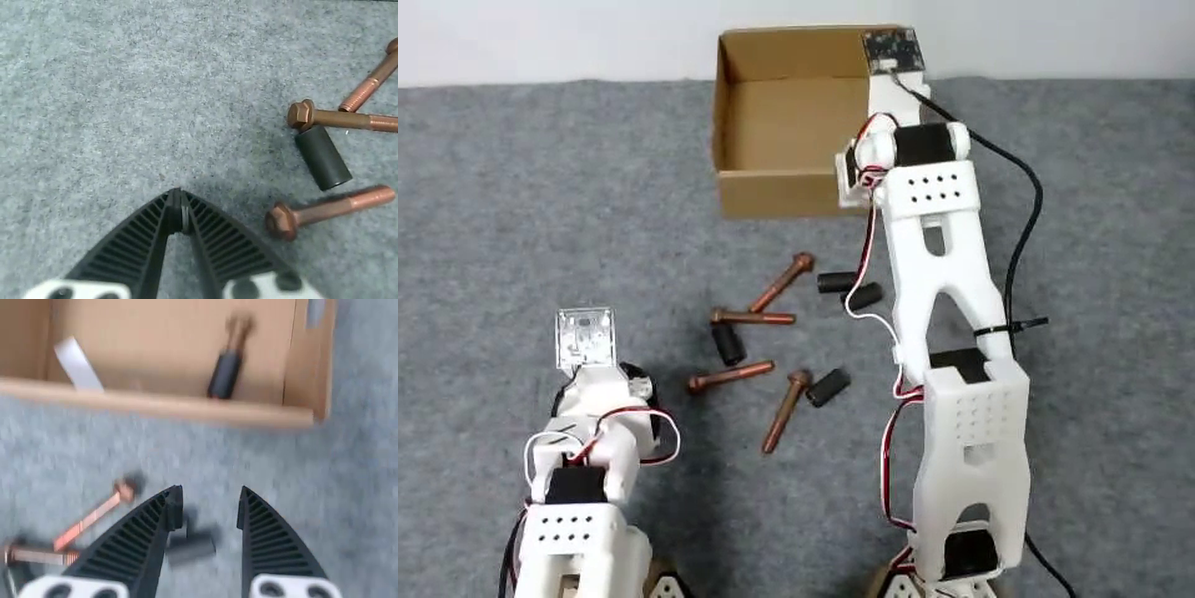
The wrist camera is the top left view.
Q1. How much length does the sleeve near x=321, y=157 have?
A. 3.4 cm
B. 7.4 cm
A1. A

